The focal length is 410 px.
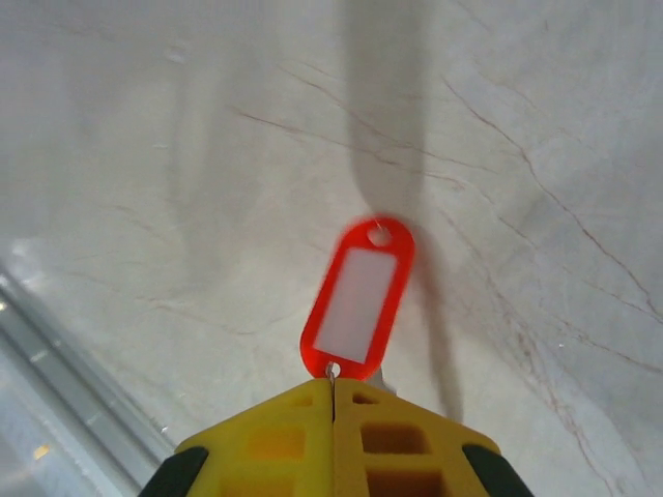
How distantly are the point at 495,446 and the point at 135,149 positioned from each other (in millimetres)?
162

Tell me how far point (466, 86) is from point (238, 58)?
0.242 feet

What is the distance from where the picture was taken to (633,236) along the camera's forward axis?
0.09 meters

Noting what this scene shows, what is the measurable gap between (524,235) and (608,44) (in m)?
0.04

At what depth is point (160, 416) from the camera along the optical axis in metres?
0.20

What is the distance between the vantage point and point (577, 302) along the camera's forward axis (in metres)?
0.10

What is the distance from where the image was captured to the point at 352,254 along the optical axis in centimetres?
11.4

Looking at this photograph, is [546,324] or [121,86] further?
[121,86]

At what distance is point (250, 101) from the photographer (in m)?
0.13

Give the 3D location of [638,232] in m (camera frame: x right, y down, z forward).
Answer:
(0.070, -0.004, 0.090)

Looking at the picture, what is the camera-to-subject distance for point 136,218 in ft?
0.57

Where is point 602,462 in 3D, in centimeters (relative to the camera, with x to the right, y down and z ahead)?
(7.0, 5.4, 10.3)

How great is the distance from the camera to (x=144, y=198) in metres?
0.17

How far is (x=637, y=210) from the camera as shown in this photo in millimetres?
89

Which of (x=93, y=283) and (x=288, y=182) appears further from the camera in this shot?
(x=93, y=283)

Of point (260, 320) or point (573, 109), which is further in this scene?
point (260, 320)

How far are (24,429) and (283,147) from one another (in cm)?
28.2

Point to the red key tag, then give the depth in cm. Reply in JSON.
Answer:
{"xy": [358, 300], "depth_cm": 10.8}
